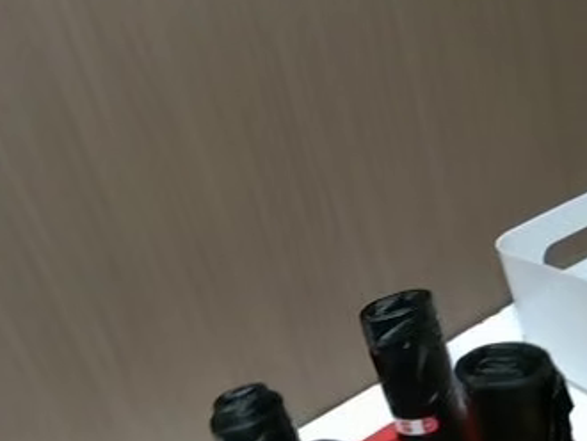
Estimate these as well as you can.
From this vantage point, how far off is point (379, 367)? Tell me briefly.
407 millimetres from the camera.
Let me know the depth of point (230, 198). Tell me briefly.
566 millimetres.
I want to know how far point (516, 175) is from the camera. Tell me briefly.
I'd say 692 millimetres.
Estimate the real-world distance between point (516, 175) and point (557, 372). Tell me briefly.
The distance is about 405 millimetres.
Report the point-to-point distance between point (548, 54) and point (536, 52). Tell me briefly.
They're about 17 millimetres apart.
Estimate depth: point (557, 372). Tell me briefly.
I'd say 317 millimetres.
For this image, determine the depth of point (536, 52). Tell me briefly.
I'd say 678 millimetres.
